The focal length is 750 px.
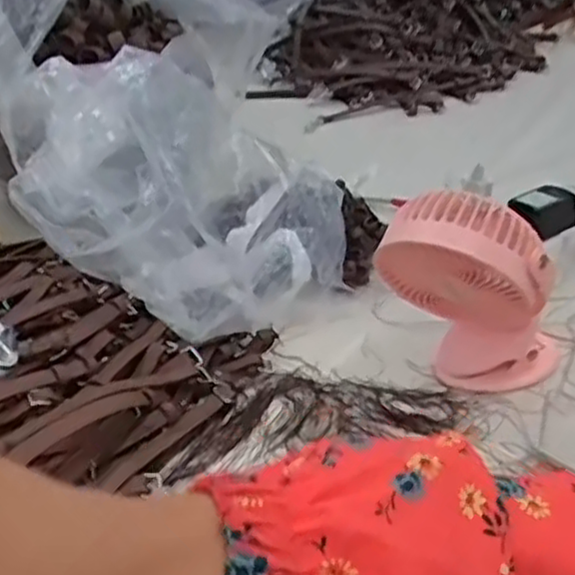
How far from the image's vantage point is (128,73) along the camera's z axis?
2.384 ft

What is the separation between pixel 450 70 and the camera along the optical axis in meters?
1.279

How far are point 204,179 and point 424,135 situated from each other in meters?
0.562

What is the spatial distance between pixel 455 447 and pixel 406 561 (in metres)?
0.067

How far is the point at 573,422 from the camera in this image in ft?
1.997

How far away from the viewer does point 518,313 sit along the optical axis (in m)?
0.624

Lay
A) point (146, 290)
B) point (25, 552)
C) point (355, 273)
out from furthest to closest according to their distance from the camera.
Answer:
point (355, 273) → point (146, 290) → point (25, 552)

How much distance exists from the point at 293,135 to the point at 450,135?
25.9cm

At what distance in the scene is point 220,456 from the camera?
0.644 metres

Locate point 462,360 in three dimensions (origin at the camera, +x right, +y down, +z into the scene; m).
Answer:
(0.162, 0.068, 0.688)

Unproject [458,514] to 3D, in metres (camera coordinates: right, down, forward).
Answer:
(0.056, 0.074, 0.237)

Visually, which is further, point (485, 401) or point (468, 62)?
point (468, 62)

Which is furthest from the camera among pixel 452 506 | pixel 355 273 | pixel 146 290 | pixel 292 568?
pixel 355 273

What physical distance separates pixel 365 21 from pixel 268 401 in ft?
2.921

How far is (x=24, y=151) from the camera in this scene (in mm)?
830

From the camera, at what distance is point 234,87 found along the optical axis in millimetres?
927

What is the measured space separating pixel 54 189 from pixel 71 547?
571 mm

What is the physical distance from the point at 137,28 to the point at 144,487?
1.886 ft

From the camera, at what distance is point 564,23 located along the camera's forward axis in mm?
1319

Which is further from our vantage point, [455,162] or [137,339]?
[455,162]

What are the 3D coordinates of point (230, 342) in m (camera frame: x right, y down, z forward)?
(-0.057, 0.056, 0.742)

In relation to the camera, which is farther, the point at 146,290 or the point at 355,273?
the point at 355,273

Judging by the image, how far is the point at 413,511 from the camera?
0.226 metres
